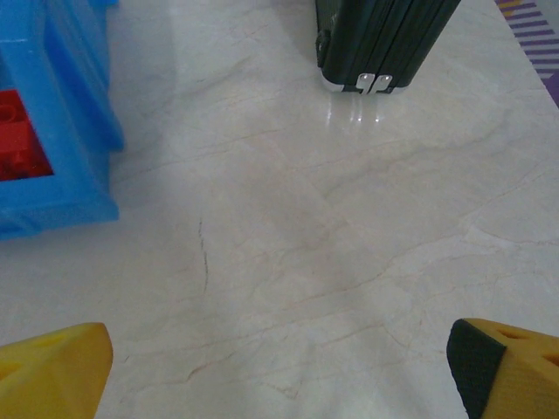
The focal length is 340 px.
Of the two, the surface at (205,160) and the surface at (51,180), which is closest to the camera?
surface at (51,180)
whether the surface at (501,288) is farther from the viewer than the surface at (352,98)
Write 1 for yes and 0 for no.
0
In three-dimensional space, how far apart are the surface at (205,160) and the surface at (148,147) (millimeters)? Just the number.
40
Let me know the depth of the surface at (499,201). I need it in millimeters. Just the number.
239
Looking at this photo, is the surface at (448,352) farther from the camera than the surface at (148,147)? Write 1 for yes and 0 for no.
0
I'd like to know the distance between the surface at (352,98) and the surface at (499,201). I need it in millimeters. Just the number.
128
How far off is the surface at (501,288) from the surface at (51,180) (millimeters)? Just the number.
261
